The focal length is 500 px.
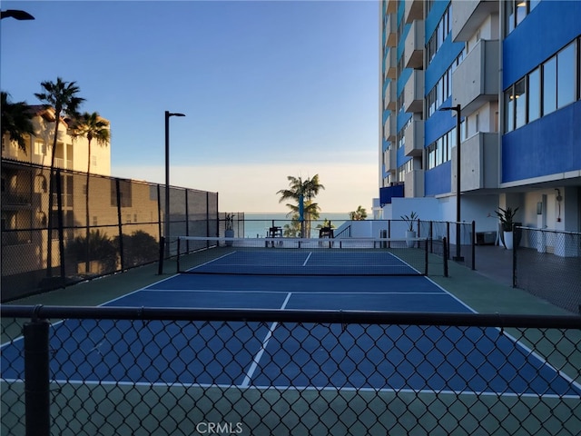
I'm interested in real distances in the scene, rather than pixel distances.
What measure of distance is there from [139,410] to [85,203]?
41.5 ft

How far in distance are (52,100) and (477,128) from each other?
1091 inches

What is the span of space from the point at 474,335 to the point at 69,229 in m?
11.7

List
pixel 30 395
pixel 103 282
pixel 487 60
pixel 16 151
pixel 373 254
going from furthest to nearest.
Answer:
pixel 16 151, pixel 373 254, pixel 487 60, pixel 103 282, pixel 30 395

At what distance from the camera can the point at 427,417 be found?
5336 millimetres

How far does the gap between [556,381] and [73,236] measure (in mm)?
13292

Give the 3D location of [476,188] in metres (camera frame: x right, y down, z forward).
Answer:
(8.21, -1.31, 22.22)

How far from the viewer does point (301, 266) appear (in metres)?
20.8

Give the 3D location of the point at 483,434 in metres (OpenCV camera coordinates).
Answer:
(1.87, 2.10, 4.87)

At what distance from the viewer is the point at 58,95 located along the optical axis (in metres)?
34.4

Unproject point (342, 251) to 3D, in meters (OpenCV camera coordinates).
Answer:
(2.94, 1.87, 28.33)

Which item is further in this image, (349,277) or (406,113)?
(406,113)

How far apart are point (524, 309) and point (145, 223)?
1437cm

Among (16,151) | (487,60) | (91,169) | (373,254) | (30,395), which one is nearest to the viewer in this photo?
(30,395)

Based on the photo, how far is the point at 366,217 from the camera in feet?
233

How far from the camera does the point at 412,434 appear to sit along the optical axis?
16.2 feet

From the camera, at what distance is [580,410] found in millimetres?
5449

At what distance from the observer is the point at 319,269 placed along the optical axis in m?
19.8

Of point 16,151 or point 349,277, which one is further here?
point 16,151

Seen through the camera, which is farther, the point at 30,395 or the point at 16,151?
the point at 16,151

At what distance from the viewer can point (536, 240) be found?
22.4 meters

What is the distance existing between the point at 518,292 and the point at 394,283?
3.61 metres

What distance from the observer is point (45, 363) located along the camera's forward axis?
246 centimetres
